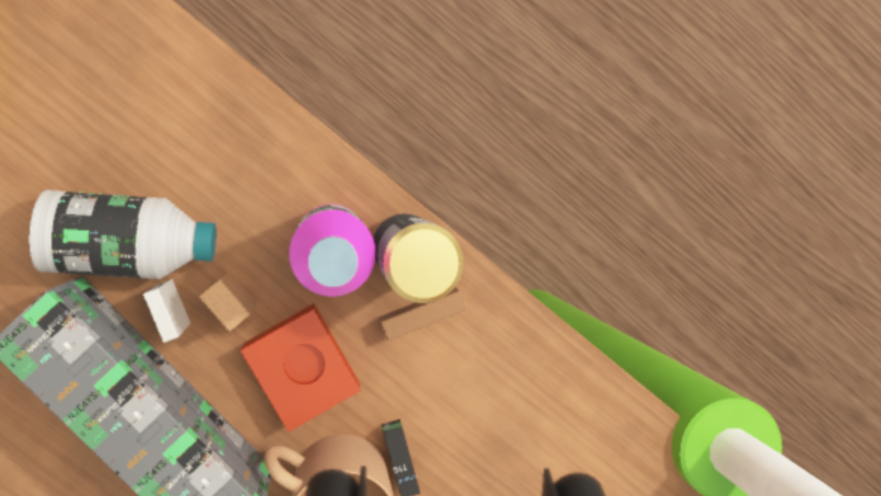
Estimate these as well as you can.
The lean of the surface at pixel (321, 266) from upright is 90°.
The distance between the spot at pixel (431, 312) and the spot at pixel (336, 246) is 17 centimetres.
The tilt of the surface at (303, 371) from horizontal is 1°.
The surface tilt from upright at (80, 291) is 0°.
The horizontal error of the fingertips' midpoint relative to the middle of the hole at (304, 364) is 10 centimetres.
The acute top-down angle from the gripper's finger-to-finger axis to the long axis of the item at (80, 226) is 4°.
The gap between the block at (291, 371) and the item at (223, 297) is 2 centimetres.
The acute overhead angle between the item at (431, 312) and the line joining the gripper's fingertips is 22°.
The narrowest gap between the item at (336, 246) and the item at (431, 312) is 5 centimetres.
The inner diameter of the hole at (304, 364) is 3 centimetres.
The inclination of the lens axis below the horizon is 80°.
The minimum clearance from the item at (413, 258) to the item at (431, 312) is 2 centimetres.
